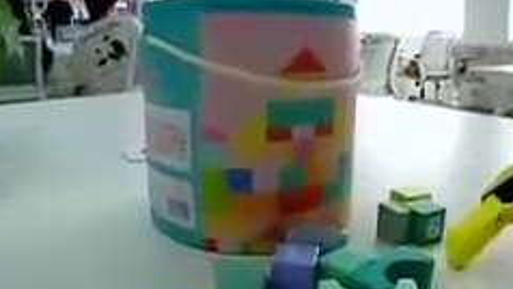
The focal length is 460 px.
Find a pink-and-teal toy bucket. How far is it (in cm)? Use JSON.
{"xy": [251, 76], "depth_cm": 32.3}
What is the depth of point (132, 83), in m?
2.498
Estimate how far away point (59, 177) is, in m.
0.495
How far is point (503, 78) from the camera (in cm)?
256.0
